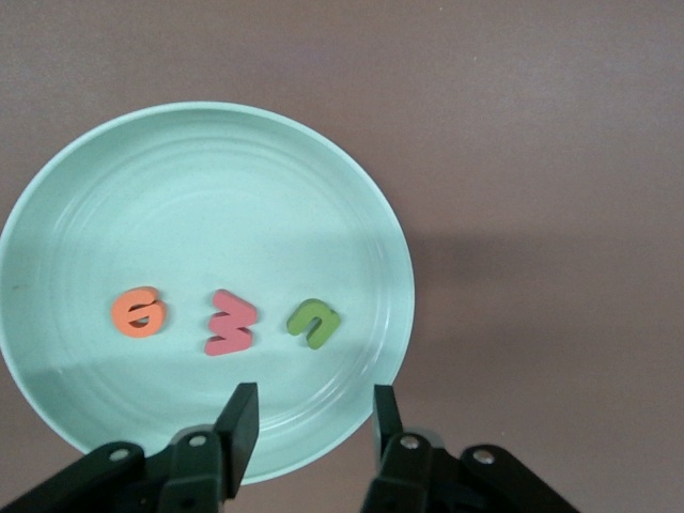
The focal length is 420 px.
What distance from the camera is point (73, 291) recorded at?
20.8 centimetres

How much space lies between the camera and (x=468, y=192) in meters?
0.237

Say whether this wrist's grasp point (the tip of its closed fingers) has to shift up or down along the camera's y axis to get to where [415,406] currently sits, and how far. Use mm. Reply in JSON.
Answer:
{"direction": "down", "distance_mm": 34}

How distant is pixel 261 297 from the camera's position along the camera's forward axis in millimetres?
228

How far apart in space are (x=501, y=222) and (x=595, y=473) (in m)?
0.204

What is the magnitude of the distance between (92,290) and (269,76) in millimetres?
142

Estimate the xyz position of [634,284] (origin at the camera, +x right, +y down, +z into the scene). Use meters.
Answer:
(0.189, 0.017, 0.268)

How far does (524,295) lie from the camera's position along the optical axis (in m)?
0.257

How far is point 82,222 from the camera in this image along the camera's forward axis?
0.663 ft

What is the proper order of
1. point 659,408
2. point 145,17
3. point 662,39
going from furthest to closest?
point 659,408 → point 662,39 → point 145,17

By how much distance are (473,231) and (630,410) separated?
181 mm

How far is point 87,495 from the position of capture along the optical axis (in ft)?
0.311

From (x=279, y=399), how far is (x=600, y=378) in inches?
8.47

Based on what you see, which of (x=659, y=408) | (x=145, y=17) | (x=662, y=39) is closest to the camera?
(x=145, y=17)

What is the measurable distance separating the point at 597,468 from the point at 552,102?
256 millimetres

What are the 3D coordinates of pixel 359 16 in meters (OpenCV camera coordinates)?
(0.008, -0.123, 0.209)

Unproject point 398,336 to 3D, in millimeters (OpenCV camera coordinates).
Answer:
(29, 43, 227)

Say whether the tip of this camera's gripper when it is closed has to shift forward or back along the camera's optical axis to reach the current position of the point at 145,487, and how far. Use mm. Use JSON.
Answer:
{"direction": "back", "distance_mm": 59}

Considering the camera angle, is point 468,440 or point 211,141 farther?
point 468,440

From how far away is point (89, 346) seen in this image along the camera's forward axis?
0.707 feet

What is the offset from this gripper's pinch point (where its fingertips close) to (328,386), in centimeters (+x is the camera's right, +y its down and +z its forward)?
(0.1, 1.5, 7.7)

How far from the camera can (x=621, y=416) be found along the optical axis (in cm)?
28.8

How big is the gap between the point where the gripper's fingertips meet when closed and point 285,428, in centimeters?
8.9

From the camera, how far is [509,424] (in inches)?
10.83

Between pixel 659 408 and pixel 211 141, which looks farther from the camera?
pixel 659 408

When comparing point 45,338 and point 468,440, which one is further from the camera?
point 468,440

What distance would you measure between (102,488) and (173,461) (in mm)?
17
